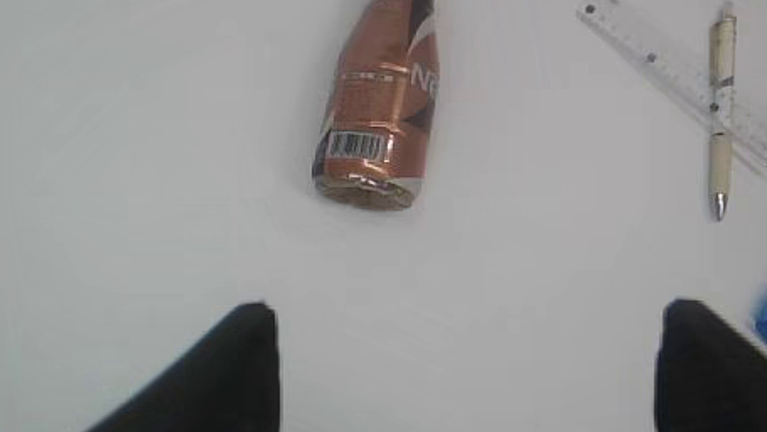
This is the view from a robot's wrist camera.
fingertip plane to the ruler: 0.41 m
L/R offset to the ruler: 0.14 m to the right
